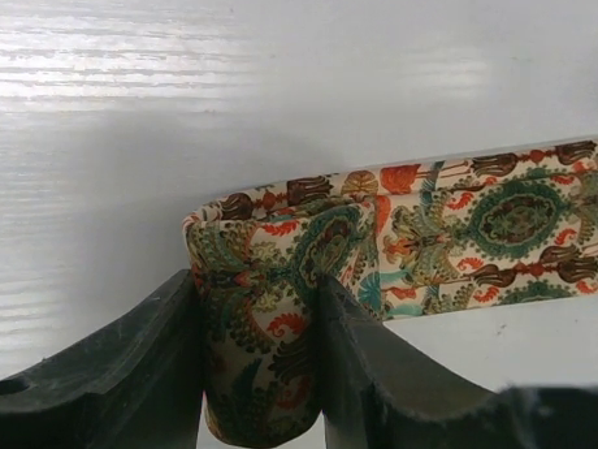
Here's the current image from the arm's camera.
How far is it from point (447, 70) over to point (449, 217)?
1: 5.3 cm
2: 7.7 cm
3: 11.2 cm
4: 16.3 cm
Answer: 1
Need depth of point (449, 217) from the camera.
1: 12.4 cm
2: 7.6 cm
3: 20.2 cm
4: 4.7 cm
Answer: 3
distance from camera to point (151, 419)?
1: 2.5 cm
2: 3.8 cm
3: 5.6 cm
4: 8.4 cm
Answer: 4
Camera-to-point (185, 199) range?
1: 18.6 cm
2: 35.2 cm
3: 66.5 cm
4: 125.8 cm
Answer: 1
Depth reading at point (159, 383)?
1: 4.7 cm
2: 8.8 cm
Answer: 2
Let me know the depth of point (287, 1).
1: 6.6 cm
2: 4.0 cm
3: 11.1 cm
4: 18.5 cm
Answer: 4
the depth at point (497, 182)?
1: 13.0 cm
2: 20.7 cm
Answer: 2
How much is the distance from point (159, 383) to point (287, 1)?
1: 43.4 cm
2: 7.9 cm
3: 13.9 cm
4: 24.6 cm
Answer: 3
